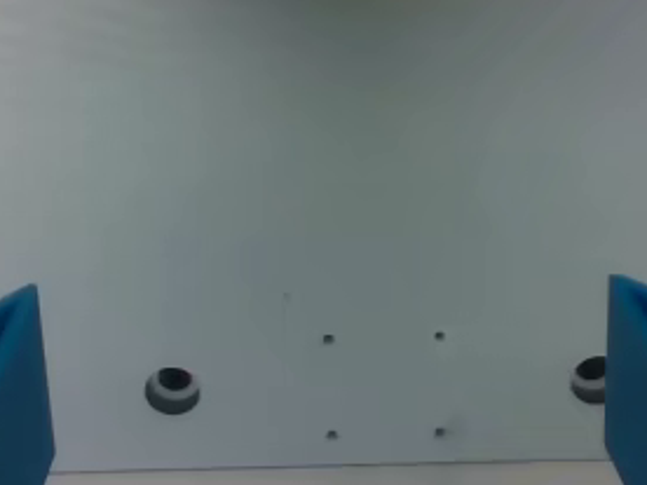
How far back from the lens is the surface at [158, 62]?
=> approx. 42.5 centimetres
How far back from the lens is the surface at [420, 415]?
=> approx. 47.6 centimetres
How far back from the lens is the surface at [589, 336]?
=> approx. 46.4 centimetres
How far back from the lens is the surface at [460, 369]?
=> approx. 46.9 centimetres
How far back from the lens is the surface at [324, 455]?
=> approx. 48.2 centimetres
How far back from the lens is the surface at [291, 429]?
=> approx. 47.7 centimetres
